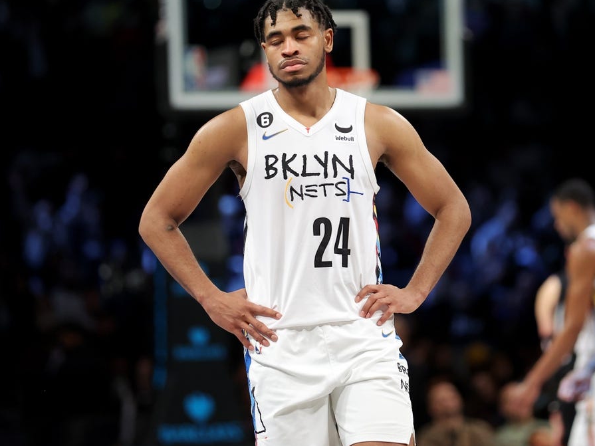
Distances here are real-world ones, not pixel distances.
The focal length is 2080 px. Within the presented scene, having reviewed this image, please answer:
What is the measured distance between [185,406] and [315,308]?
1144 cm

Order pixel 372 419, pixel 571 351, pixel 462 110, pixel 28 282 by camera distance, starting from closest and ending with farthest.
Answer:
1. pixel 372 419
2. pixel 571 351
3. pixel 462 110
4. pixel 28 282

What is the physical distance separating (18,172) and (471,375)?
10.4 metres

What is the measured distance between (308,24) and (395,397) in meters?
1.42

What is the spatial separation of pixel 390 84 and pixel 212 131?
35.9 feet

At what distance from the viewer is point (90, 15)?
3264 centimetres

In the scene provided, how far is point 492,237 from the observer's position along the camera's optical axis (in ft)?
114

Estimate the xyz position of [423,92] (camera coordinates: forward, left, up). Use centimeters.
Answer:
(1850, -112, 116)

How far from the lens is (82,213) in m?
32.6

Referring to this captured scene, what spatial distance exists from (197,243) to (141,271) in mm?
11686

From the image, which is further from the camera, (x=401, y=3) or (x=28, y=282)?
(x=28, y=282)

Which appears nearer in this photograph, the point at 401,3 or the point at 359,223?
the point at 359,223

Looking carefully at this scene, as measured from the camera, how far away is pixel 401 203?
34225 millimetres

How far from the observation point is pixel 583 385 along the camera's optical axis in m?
12.4

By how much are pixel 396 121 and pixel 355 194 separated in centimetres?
42

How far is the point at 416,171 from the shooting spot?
794cm

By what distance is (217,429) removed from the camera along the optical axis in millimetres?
18845

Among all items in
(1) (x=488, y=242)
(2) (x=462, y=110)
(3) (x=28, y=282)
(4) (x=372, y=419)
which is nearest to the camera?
(4) (x=372, y=419)

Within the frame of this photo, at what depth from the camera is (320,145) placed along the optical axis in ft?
25.3

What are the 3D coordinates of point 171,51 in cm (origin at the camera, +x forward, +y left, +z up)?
(1799, 109, 148)

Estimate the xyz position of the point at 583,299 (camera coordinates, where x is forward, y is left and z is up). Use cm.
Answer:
(1302, -179, -48)

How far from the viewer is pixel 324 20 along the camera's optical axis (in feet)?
25.8
